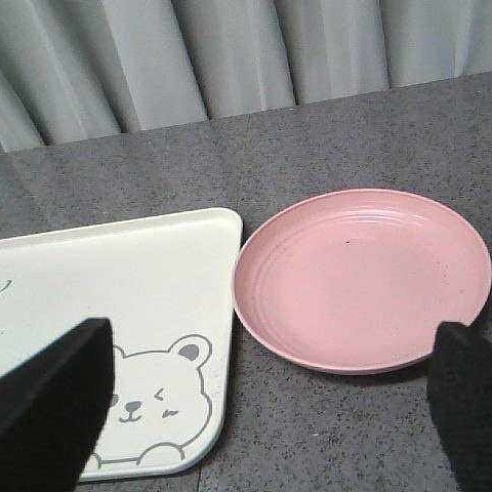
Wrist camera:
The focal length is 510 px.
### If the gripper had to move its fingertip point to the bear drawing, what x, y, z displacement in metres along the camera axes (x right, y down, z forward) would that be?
(-0.082, 0.096, 0.236)

